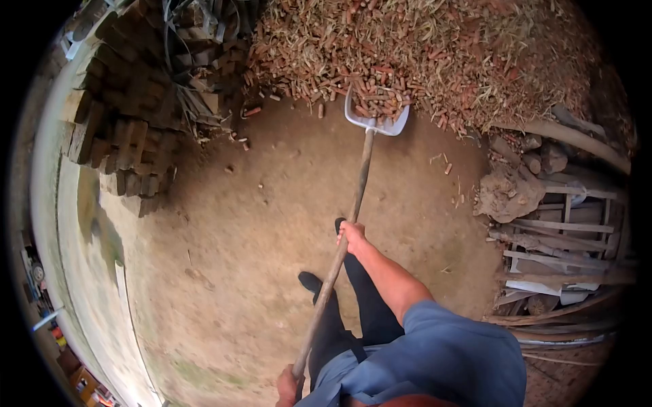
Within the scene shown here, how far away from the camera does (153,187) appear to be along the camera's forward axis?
89.4cm

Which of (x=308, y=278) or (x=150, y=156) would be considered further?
(x=308, y=278)

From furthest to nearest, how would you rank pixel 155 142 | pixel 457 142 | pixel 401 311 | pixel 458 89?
pixel 457 142
pixel 458 89
pixel 155 142
pixel 401 311

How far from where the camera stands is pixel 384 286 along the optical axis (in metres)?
0.460

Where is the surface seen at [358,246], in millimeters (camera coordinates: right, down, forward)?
(89, 117, 578)

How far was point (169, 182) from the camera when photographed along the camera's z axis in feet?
3.446

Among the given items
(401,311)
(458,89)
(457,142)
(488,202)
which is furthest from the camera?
(457,142)

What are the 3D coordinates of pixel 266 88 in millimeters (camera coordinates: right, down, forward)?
(-386, -735, 1130)

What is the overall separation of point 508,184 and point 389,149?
0.838 meters

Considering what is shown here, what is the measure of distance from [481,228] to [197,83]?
6.728 ft

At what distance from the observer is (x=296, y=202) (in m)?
1.187

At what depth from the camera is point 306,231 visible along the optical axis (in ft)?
3.914

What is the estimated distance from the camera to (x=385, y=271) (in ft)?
1.541

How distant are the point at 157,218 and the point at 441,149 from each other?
6.532ft

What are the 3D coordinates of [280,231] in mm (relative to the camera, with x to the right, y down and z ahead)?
(-271, 154, 1191)

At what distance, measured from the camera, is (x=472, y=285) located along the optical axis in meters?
1.356

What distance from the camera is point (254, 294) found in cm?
119.9

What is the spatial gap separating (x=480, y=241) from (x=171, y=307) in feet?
8.411

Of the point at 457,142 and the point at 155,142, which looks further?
the point at 457,142

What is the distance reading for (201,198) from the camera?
1.134m

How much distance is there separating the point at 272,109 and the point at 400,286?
1.157 meters

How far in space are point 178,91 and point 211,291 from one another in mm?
1294

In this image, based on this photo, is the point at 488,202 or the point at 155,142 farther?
the point at 488,202
